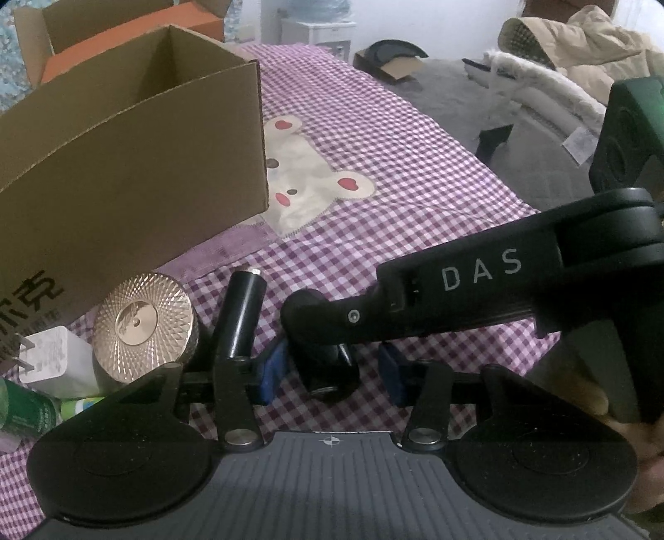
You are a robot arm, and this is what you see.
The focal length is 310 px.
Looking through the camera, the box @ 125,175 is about 12.4 cm away.
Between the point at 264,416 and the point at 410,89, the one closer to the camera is the point at 264,416.
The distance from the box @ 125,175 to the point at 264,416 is 14.2 cm.
